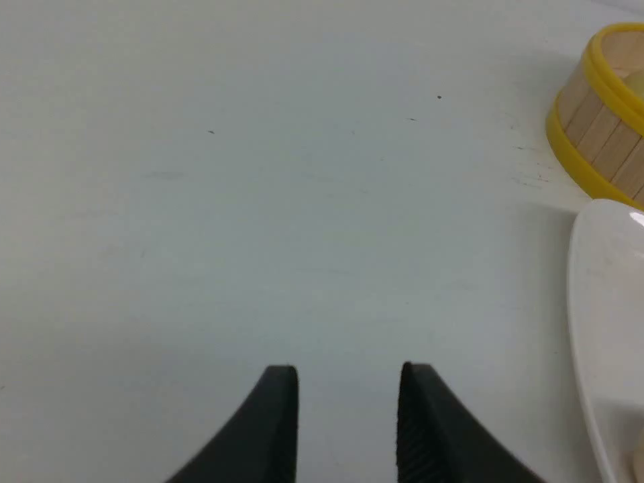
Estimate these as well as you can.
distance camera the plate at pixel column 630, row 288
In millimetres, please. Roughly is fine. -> 339 mm
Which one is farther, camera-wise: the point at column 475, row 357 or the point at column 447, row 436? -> the point at column 475, row 357
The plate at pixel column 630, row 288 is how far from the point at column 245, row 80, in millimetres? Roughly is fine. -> 272 mm
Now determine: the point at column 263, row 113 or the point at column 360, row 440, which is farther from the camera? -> the point at column 263, row 113
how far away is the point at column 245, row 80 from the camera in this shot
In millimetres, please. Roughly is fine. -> 412 mm
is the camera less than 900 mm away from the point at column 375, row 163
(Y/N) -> Y
